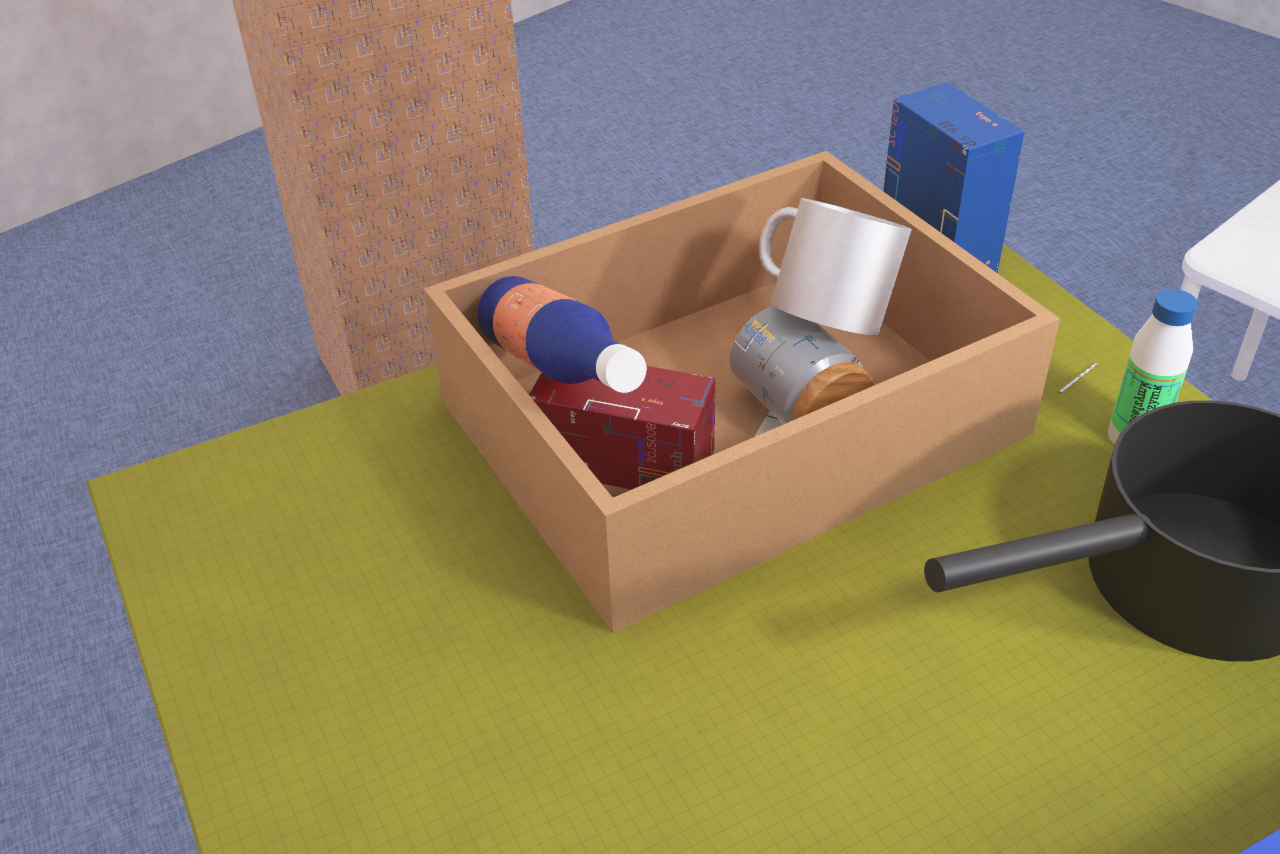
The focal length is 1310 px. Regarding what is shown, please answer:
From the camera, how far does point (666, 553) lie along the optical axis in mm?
918

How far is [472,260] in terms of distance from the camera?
232.6cm

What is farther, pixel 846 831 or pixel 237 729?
pixel 237 729

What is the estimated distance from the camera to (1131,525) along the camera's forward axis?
0.875m

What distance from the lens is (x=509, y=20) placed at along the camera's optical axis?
208.3 cm

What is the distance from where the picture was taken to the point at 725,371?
3.777 feet

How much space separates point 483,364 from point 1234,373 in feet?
6.650

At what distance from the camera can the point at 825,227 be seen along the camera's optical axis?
3.322ft

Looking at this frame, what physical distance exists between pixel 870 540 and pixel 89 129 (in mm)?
2675

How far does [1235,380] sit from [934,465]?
70.45 inches

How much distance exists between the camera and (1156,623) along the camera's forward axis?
91.4 centimetres

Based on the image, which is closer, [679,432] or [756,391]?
[679,432]

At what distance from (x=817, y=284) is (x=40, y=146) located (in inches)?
101.47

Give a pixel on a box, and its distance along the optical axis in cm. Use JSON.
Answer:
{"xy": [954, 167], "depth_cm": 113.7}

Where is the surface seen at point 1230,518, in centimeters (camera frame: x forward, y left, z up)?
(100.3, -45.2, -7.0)

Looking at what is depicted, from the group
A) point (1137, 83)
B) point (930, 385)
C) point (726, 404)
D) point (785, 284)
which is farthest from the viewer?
point (1137, 83)

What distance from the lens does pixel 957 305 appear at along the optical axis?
109.1 centimetres

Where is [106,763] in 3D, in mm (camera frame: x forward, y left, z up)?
(1968, 801, -505)
